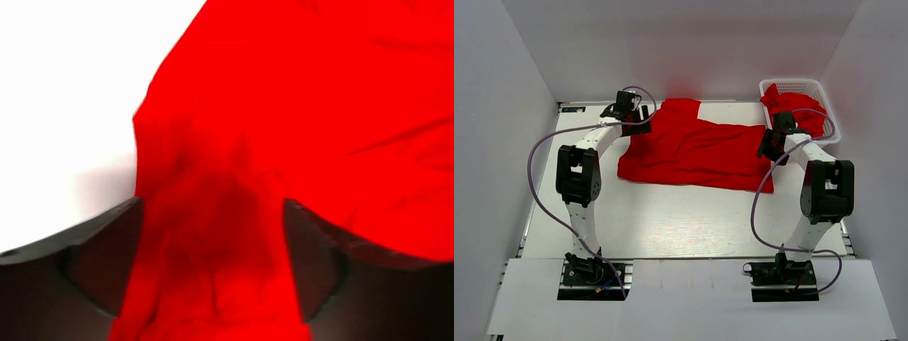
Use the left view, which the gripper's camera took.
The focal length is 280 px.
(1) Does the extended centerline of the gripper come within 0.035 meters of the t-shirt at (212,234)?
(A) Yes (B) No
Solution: B
